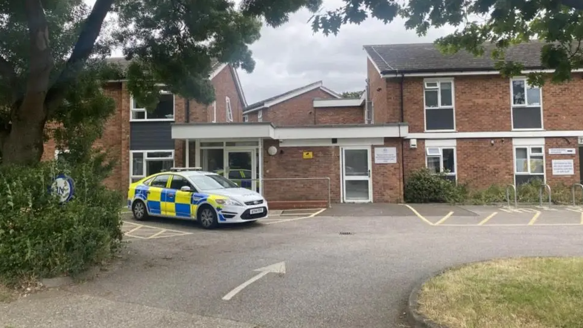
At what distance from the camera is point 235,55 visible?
30.1 ft

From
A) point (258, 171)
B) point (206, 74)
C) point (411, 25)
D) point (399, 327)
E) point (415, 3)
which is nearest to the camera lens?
point (399, 327)

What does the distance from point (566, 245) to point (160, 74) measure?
892 centimetres

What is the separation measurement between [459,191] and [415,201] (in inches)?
70.0

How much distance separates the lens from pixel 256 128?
14.9m

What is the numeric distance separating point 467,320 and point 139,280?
416cm

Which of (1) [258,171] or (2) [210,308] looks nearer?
(2) [210,308]

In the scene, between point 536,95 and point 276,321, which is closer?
point 276,321

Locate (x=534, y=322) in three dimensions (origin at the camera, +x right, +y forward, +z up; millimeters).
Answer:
(2207, 3811, -1441)

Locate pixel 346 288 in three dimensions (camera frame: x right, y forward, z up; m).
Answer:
(0.69, 5.25, -1.55)

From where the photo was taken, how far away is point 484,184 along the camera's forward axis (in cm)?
1700

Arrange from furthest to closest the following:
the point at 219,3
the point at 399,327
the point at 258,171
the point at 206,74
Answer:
the point at 258,171
the point at 206,74
the point at 219,3
the point at 399,327

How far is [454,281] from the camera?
514 cm

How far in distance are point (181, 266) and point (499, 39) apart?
6.07 meters

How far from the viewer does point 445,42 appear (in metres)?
6.66

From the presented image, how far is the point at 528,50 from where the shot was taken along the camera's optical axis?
64.2ft

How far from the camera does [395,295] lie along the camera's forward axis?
16.3 ft

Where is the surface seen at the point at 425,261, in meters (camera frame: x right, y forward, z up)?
(2.12, 6.63, -1.54)

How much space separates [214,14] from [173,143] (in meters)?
9.75

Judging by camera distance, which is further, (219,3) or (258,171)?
(258,171)

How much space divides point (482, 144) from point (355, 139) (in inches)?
220

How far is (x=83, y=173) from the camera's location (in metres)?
6.39

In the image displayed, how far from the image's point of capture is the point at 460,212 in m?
13.0
